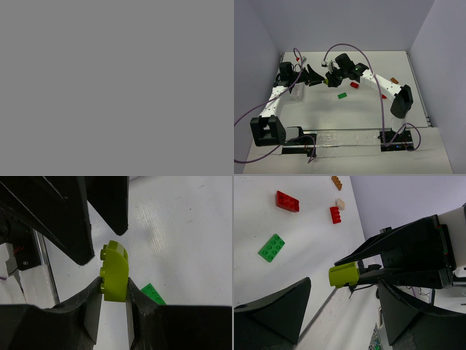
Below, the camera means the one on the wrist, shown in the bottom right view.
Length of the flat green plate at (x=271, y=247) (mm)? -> 64 millimeters end to end.
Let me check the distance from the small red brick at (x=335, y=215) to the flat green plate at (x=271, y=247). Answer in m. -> They're about 0.308 meters apart.
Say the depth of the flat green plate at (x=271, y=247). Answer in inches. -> Approximately 12.6 inches.
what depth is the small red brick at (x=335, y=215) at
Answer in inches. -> Maybe 21.9 inches.
